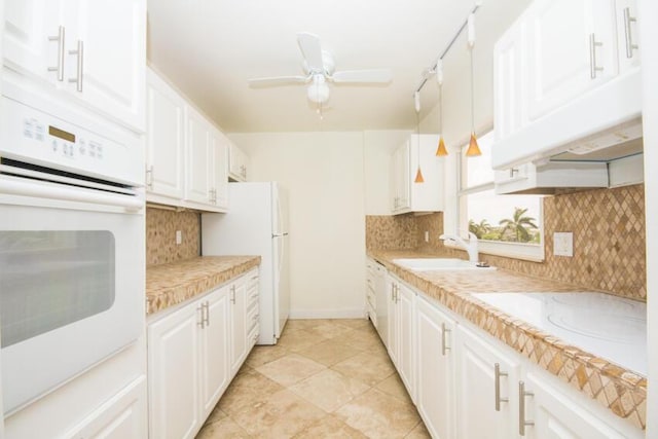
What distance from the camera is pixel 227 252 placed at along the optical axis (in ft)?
9.86

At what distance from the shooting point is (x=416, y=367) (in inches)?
68.7

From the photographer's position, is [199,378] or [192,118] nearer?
[199,378]

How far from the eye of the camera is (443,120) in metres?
2.94

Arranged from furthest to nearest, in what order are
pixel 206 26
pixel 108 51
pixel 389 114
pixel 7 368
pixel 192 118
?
pixel 389 114, pixel 192 118, pixel 206 26, pixel 108 51, pixel 7 368

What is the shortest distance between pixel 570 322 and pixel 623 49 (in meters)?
0.72

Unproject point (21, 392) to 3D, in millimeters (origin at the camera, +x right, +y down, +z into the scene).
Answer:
(-610, 342, 603)

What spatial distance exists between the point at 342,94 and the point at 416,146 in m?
0.88

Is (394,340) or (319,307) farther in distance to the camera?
(319,307)

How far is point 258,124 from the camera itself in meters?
3.67

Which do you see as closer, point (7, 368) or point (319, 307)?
point (7, 368)

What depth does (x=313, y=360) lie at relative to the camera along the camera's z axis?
8.72 feet

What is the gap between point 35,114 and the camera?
65cm

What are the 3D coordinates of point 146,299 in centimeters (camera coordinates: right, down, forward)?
(-70, 31, 116)

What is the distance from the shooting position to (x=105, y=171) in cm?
84

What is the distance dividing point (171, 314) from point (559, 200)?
1.93 metres

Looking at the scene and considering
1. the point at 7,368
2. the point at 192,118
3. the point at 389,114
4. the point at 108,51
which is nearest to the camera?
the point at 7,368

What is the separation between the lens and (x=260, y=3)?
169cm

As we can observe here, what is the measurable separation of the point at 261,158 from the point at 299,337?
2.25m

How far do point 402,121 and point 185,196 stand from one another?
8.59ft

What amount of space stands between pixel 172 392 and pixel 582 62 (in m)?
1.93

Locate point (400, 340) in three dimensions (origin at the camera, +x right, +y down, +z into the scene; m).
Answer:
(0.50, 0.84, 2.12)

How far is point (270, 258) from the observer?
2.99 m
